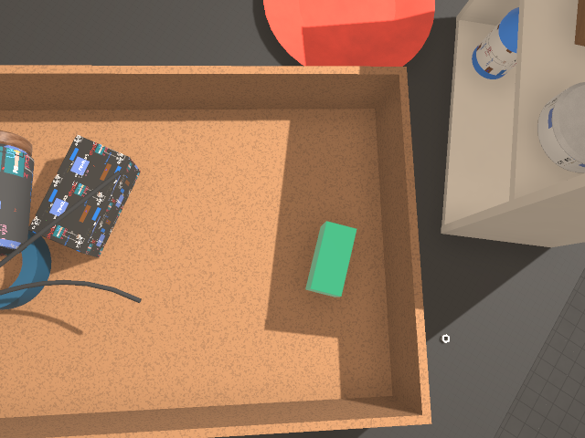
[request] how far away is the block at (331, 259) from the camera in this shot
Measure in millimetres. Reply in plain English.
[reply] I'd estimate 661mm.
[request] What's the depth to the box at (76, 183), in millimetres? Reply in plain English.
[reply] 625mm or so.
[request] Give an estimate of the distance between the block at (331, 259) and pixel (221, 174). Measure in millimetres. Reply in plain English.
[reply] Around 185mm, point to point.
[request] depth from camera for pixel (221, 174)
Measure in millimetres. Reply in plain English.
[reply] Depth: 717mm.
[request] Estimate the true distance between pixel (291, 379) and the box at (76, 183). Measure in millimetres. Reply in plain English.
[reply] 350mm or so.
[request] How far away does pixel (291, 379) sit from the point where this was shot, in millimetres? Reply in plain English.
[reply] Roughly 688mm from the viewpoint.
